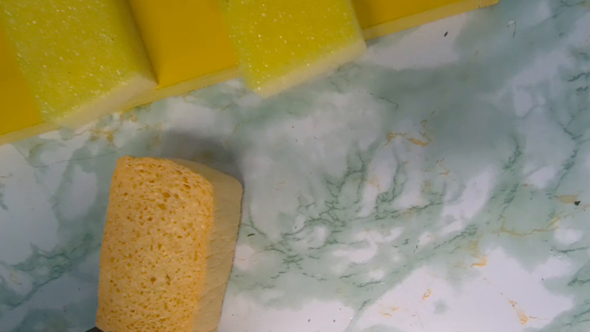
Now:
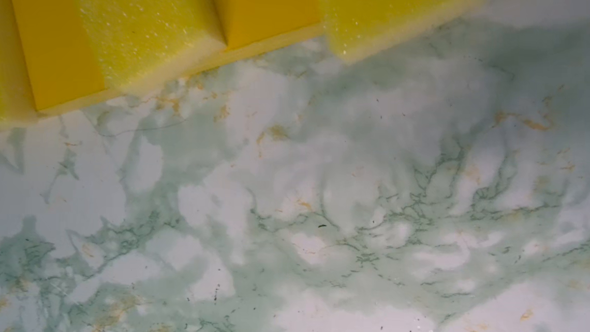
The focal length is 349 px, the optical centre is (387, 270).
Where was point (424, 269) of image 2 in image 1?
[342, 264]
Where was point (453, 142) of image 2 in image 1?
[356, 158]
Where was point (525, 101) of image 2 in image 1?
[406, 124]
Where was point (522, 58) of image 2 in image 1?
[401, 92]
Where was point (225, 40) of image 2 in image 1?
[157, 80]
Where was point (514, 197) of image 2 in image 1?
[407, 198]
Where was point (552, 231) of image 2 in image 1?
[439, 223]
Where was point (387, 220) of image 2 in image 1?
[307, 225]
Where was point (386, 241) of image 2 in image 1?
[307, 243]
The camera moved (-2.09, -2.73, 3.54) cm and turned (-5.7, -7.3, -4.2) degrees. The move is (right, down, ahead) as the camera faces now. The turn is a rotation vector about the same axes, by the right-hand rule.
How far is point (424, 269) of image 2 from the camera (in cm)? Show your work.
Match in image 1: (342, 264)
Lens distortion: small
Corrected for the turn = (342, 264) rotated by (5.7, 7.3, 4.2) degrees = (388, 228)
Parallax in y = 228 - 269 = -41 px
Pixels from centre = 228 - 270 = -42 px
Depth = (focal length · move down - pixels from centre · move ahead) / parallax = (349 · (-2.73) - (-42) · 3.54) / (-41) = (-952.77 - (-148.68)) / (-41) = -804.09 / (-41) = 19.6 cm
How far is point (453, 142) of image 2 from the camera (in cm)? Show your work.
Match in image 1: (356, 158)
Lens distortion: small, but non-square pixels can throw off triangulation
Depth ≈ 18.1 cm
